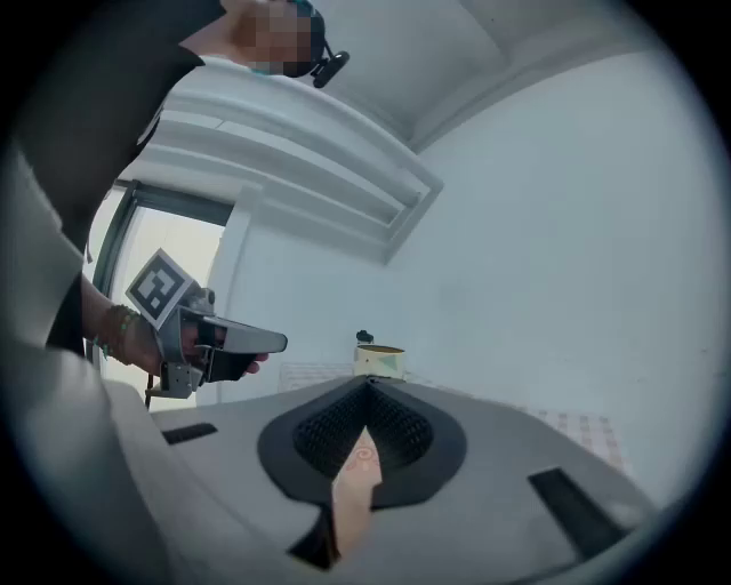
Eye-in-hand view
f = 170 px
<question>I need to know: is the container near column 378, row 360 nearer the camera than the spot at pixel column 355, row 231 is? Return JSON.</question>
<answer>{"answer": true}</answer>
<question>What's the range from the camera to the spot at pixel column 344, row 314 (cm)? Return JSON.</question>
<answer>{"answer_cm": 108.1}</answer>
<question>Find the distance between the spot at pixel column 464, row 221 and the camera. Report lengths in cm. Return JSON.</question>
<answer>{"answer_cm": 80.2}</answer>
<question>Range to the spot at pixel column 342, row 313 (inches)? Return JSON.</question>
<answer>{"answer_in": 42.2}</answer>
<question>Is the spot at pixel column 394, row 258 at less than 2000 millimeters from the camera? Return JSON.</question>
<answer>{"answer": true}</answer>
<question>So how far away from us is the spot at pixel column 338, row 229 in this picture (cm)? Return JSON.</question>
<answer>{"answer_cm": 112.8}</answer>
